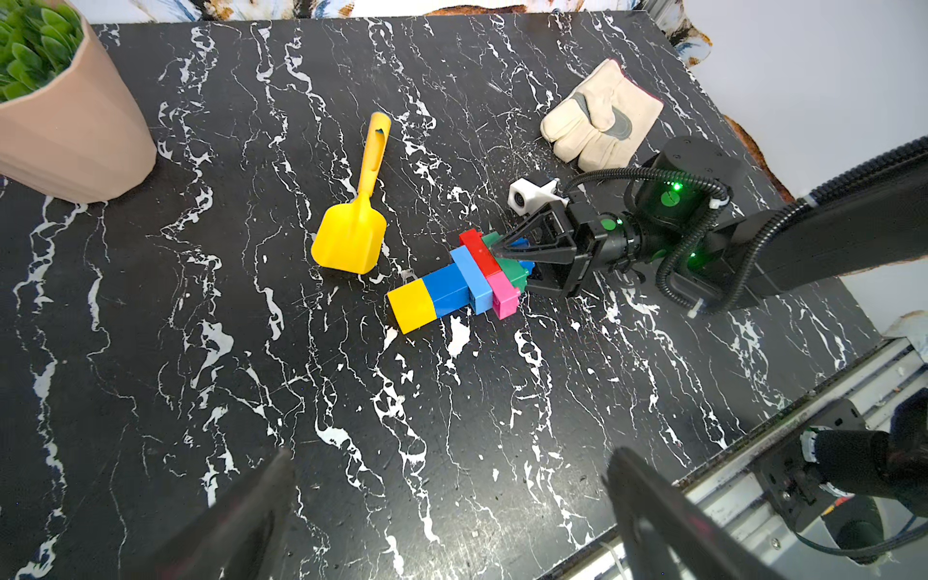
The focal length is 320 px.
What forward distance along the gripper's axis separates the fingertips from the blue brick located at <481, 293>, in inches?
8.6

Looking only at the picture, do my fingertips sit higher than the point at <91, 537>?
yes

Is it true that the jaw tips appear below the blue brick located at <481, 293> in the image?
yes

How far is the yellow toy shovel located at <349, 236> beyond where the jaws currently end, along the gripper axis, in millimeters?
263

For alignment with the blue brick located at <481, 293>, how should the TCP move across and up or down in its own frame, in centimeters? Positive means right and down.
(+2.8, +6.3)

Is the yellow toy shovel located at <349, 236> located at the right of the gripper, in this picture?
no

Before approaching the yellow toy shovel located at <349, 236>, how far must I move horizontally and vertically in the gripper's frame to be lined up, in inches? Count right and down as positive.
(-4.3, +0.9)

